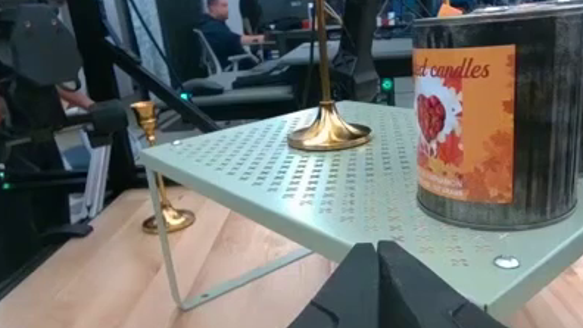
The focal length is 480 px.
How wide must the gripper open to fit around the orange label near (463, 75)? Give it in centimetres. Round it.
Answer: 4 cm
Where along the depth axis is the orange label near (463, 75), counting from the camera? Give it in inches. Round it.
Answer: 8 in
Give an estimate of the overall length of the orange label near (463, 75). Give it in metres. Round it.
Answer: 0.06 m
